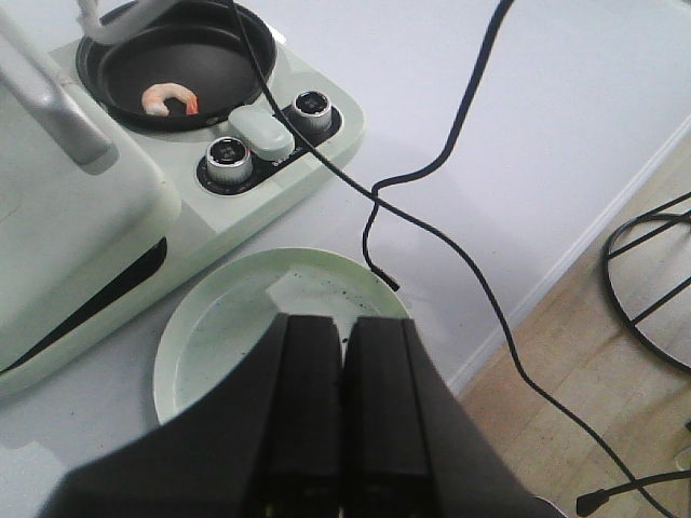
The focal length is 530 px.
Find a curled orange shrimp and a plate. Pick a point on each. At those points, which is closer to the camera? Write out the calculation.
Curled orange shrimp: pixel (154, 94), depth ≈ 46.2 cm
Plate: pixel (229, 310), depth ≈ 40.5 cm
Comparison: 40.5 < 46.2
Answer: plate
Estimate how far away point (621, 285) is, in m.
1.351
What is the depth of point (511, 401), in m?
1.165
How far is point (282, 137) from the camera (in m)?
0.382
